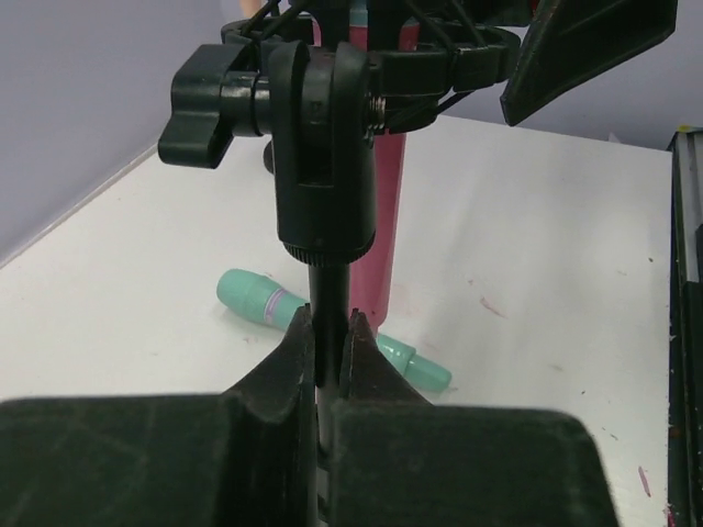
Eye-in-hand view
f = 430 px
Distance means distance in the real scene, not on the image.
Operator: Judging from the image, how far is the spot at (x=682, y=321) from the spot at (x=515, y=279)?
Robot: 15.1 cm
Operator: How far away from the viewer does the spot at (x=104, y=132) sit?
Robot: 61.6 cm
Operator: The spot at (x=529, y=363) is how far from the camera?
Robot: 37.7 cm
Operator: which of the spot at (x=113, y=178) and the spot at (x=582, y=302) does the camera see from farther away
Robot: The spot at (x=113, y=178)
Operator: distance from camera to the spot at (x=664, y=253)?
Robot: 45.1 cm
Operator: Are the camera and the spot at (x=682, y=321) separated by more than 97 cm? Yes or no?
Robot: No
